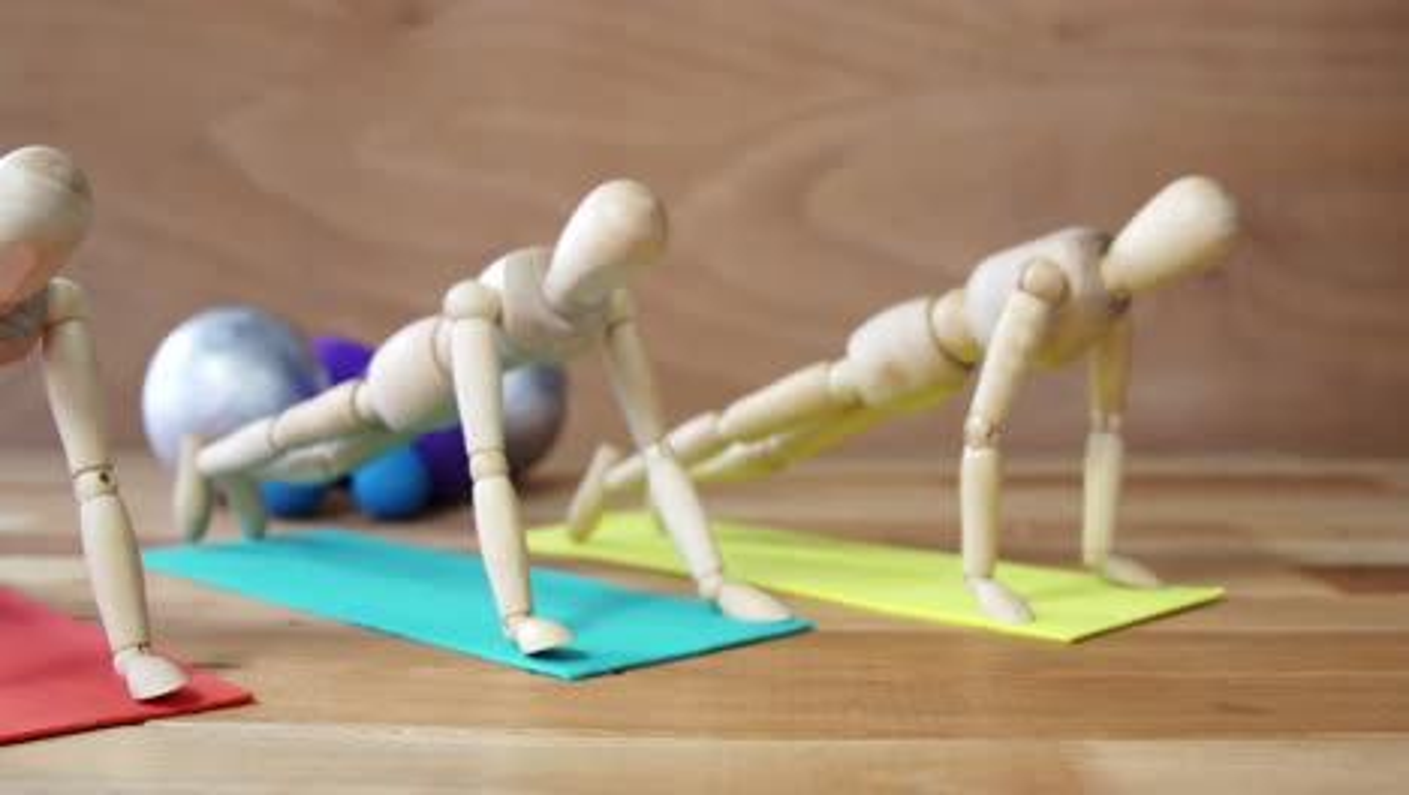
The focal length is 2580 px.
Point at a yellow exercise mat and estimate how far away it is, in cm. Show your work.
Pixel: (886, 579)
Endpoints: (537, 531), (1217, 597)
Span in pixels = √((1217 - 537)² + (597 - 531)²) = 683 px
Physical span ≈ 16.8 cm
Distance from the camera = focal length × physical span / span in pixels = 2580 × 16.8 / 683 = 63.5 cm
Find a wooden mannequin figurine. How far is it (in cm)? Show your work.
Pixel: (943, 359)
Endpoints: (576, 534), (1232, 239)
Span in pixels = √((1232 - 576)² + (534 - 239)²) = 719 px
Physical span ≈ 16.9 cm
Distance from the camera = focal length × physical span / span in pixels = 2580 × 16.9 / 719 = 60.6 cm
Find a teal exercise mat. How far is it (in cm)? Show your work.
Pixel: (462, 603)
Endpoints: (143, 555), (805, 627)
Span in pixels = √((805 - 143)² + (627 - 555)²) = 666 px
Physical span ≈ 15.8 cm
Distance from the camera = focal length × physical span / span in pixels = 2580 × 15.8 / 666 = 61.2 cm
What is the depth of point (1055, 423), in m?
0.899
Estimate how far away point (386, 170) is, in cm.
90.2
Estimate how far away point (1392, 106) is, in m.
0.878
